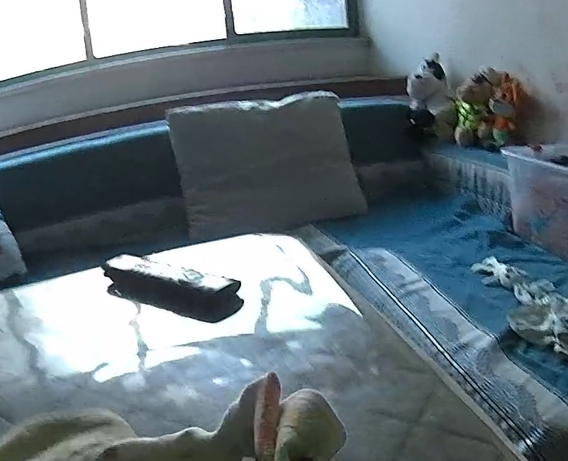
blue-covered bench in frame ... YES
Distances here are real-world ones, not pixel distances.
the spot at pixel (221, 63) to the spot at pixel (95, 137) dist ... 87 centimeters
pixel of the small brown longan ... not in frame
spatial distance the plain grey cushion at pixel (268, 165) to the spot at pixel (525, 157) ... 84 centimeters
